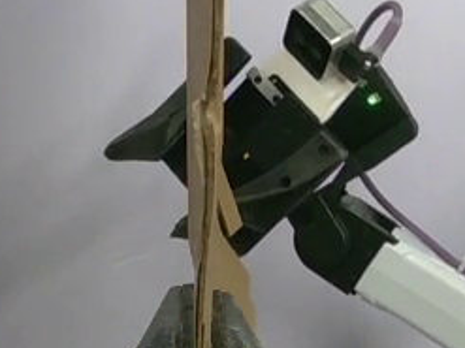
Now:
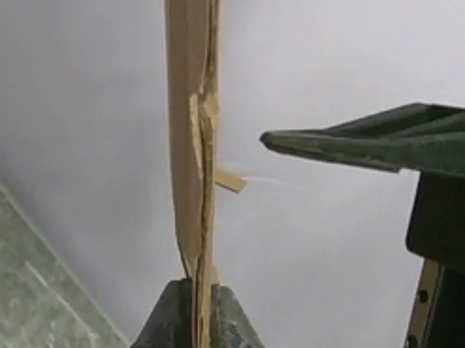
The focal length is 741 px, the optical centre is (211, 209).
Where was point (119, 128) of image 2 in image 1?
[18, 263]
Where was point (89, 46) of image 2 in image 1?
out of view
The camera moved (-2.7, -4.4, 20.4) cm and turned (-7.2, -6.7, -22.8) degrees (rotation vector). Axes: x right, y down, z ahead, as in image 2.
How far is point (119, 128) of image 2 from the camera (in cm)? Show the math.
In image 1: (18, 263)
Lens distortion: small
Without the rotation = (18, 263) rotated by (7.2, 6.7, 22.8) degrees = (118, 111)
Disparity in y = 111 - 128 = -17 px
Pixels from centre = 111 - 209 = -98 px
Depth = (focal length × move down - pixels from centre × move ahead) / disparity = (741 × (-4.4) - (-98) × 20.4) / (-17) = (-3260.4 - (-1999.2)) / (-17) = -1261.2 / (-17) = 74.2 cm
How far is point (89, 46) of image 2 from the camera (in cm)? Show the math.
In image 1: out of view, so can't triangulate
Depth by eye ≈ 72.0 cm
